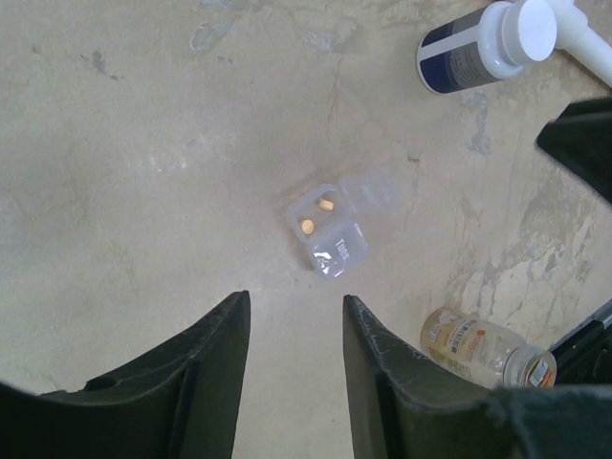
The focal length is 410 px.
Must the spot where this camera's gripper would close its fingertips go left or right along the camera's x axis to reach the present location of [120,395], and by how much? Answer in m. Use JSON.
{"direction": "left", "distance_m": 0.024}

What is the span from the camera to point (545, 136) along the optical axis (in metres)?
0.176

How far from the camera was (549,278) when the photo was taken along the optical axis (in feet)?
1.423

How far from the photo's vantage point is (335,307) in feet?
1.027

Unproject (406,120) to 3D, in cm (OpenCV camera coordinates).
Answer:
(8.0, -8.7, 32.5)

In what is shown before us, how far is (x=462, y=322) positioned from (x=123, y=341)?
25.1cm

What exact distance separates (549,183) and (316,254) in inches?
11.37

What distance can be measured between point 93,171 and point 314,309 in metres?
0.171

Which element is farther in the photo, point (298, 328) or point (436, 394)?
point (298, 328)

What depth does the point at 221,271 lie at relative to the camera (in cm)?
27.0

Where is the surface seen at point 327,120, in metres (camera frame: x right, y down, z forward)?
(0.015, -0.078, 0.293)

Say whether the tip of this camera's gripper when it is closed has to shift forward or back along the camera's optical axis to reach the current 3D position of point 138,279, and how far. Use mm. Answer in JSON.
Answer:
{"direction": "forward", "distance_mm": 99}

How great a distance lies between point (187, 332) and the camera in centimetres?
10.3

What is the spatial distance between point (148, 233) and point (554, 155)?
0.217m

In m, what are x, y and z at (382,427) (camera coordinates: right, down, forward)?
(0.012, 0.032, 0.065)

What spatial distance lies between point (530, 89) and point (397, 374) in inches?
15.84

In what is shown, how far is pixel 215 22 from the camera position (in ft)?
0.826

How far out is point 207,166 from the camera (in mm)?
259

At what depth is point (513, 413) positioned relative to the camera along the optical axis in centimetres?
3.2

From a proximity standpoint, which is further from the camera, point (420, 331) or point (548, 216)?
point (548, 216)

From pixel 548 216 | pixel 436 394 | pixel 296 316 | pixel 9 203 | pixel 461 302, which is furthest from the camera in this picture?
pixel 548 216

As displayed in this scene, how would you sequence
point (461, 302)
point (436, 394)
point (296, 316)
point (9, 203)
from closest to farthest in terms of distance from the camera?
point (436, 394) < point (9, 203) < point (296, 316) < point (461, 302)

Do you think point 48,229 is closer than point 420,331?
Yes

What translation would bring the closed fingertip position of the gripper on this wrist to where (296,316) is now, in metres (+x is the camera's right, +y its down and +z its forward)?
(-0.003, 0.038, 0.151)

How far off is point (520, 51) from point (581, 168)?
123mm

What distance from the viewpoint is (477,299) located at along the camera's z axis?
38.5cm

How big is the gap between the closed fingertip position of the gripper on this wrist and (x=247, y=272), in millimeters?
135
